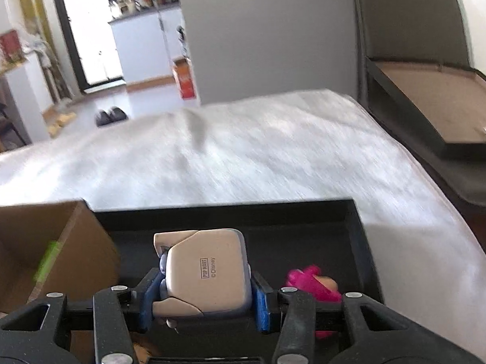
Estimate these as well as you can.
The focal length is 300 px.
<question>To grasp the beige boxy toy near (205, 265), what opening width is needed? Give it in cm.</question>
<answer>Maybe 3.1 cm.</answer>
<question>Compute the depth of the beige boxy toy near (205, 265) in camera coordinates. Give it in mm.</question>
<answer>Close to 110 mm.</answer>
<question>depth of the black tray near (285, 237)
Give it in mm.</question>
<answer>Estimated at 281 mm.</answer>
